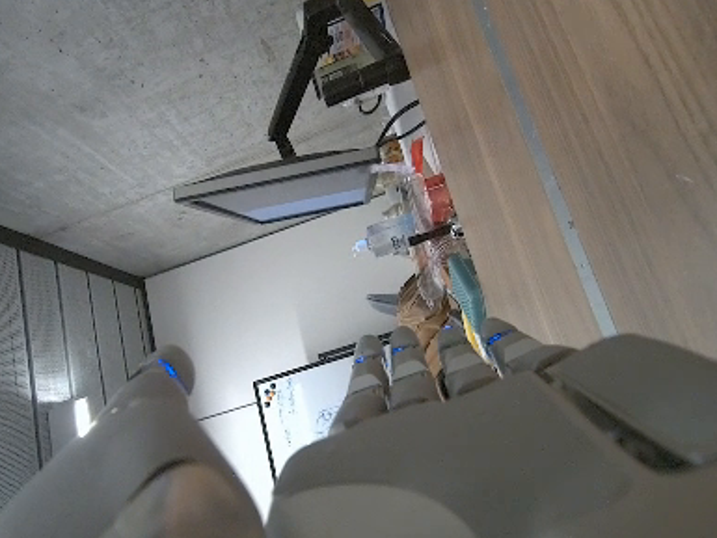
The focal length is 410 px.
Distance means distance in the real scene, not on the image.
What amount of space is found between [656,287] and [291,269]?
2.290 m

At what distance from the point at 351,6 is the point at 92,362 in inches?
73.70

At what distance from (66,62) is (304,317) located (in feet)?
5.058

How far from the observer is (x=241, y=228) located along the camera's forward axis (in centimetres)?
232.2

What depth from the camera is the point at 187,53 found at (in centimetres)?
122.9

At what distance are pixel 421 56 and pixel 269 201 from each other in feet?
1.528

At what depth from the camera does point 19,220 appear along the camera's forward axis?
64.78 inches

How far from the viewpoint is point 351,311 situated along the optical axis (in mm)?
2335

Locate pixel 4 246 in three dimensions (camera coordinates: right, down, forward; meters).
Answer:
(-1.467, -0.084, 1.610)

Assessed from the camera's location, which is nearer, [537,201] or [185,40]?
[537,201]

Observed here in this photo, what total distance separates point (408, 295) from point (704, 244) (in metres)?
1.379

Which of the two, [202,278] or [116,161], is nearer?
[116,161]

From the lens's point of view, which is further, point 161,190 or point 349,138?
point 349,138

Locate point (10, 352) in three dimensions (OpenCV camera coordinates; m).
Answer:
(-1.354, 0.300, 1.484)

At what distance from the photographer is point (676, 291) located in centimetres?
19.7

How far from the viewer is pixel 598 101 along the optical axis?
21.9cm

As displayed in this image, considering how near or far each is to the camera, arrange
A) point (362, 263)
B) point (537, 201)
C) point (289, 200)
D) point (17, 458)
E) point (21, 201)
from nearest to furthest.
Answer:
point (537, 201), point (289, 200), point (17, 458), point (21, 201), point (362, 263)

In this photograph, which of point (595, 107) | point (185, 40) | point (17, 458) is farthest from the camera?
point (17, 458)

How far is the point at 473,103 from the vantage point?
38.9 centimetres

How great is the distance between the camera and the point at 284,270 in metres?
2.434

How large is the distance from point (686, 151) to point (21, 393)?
1988mm

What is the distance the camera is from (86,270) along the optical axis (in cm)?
203.7

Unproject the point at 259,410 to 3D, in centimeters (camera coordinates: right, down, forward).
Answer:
(-50.5, 66.3, 201.5)
